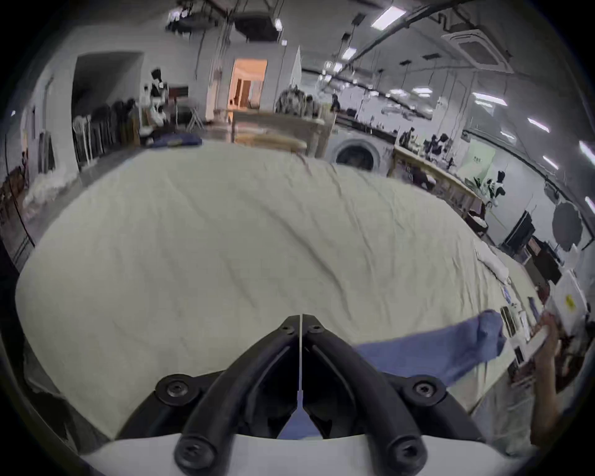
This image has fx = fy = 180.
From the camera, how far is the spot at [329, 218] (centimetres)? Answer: 46 cm
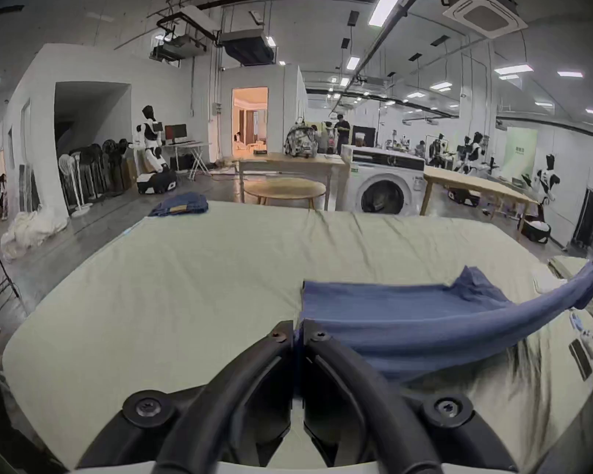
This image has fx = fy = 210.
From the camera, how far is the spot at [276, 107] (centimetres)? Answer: 535 cm
